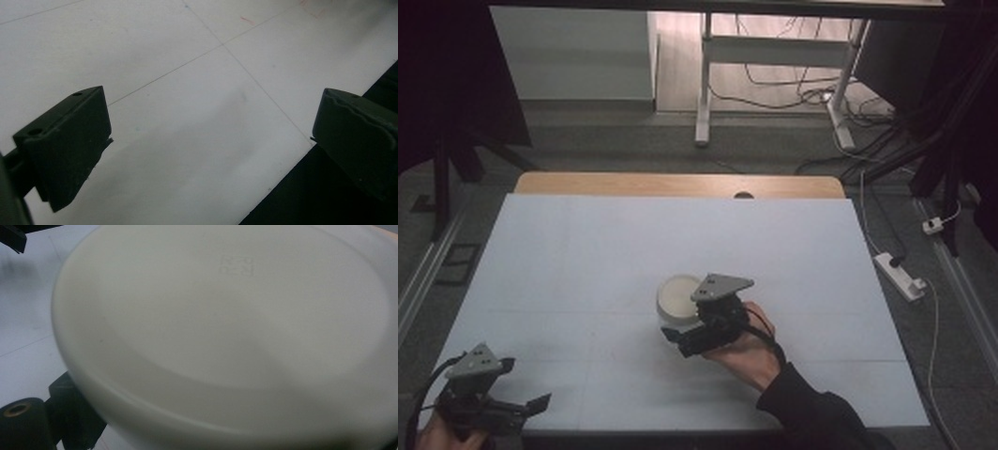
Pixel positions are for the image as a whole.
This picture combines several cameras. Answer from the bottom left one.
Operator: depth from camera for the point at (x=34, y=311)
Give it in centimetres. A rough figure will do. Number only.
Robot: 23
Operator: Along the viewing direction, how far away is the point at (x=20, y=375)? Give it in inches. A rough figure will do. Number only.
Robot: 7
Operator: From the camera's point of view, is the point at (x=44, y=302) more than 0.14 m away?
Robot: yes
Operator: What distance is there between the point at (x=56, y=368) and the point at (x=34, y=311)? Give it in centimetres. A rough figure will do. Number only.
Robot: 9
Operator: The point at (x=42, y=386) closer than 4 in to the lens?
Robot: no
